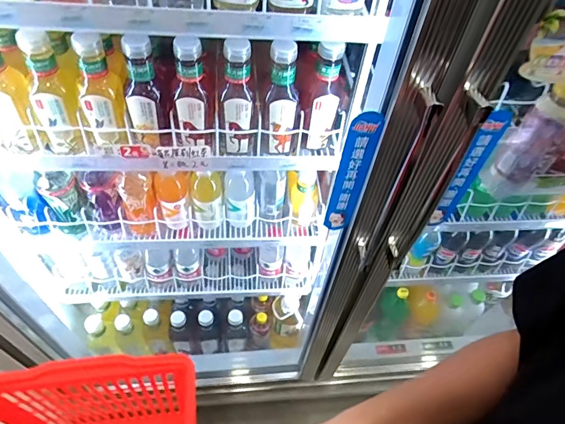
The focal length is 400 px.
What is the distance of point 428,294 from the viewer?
120.4cm

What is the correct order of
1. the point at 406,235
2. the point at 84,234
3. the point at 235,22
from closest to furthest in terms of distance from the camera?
1. the point at 235,22
2. the point at 406,235
3. the point at 84,234

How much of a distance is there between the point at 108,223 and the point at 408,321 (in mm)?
944

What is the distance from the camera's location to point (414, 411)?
0.363m

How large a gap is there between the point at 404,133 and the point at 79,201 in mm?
682

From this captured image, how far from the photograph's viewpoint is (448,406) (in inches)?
14.72

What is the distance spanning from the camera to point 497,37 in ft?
1.284

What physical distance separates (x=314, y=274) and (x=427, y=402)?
2.603 ft

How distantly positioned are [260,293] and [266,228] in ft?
0.936

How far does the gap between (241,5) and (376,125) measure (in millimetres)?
252

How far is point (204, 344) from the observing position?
1189mm

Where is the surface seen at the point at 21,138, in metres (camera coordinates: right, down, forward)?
(-0.432, -0.122, 0.663)

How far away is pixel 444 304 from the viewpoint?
4.046 feet

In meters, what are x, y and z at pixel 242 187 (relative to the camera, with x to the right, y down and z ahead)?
(-0.087, -0.054, 0.876)

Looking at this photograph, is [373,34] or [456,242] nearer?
[373,34]

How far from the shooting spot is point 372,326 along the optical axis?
1.271 metres

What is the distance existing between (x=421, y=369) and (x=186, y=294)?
79.0 cm

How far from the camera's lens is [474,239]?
1060mm

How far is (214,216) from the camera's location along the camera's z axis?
89.7 centimetres

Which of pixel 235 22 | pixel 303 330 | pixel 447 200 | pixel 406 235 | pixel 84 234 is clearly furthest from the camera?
pixel 303 330

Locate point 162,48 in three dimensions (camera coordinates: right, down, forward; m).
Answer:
(-0.193, -0.263, 0.645)

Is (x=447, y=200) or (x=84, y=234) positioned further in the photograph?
(x=84, y=234)

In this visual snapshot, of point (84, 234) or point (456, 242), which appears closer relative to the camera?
point (84, 234)
